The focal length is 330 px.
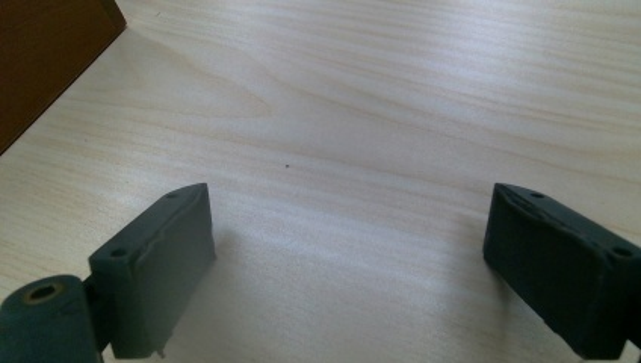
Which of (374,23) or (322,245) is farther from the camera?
(374,23)

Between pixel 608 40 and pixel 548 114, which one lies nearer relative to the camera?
pixel 548 114

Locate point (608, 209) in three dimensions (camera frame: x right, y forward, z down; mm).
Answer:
(99, 112, 10)

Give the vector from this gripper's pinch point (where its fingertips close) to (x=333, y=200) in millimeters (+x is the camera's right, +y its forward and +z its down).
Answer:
(-4, 2, 0)

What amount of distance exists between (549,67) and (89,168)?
0.639 feet

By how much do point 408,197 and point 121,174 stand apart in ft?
0.343

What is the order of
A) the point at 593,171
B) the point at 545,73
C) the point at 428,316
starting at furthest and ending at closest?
1. the point at 545,73
2. the point at 593,171
3. the point at 428,316

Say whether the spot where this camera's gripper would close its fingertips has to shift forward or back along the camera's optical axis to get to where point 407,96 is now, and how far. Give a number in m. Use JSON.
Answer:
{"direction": "forward", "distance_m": 0.025}

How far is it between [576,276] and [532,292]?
0.014 meters

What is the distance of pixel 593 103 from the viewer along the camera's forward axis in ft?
0.443

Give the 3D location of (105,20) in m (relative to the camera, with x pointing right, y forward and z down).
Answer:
(-0.100, 0.152, -0.075)

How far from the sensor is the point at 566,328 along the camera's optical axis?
0.217 ft

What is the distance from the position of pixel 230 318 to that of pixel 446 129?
103 mm

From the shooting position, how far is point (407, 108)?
0.134 meters

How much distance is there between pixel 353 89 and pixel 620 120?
108 mm

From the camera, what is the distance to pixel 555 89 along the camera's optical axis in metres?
0.138

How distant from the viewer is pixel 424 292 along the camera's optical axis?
9.9cm

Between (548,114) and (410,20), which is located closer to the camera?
(548,114)

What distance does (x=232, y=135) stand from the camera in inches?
5.04

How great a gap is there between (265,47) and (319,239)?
95 millimetres

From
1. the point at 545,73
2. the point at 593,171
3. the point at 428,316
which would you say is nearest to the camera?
the point at 428,316

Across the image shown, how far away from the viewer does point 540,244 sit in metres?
0.071

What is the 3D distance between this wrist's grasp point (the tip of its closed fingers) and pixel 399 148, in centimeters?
3.1

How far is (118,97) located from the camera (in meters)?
0.138

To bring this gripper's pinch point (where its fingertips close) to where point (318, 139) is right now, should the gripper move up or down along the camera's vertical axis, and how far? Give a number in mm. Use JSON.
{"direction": "up", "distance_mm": 22}

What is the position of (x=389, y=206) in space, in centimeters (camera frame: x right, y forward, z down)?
(2.4, 11.3, 0.9)

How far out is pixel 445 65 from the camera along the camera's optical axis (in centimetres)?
14.5
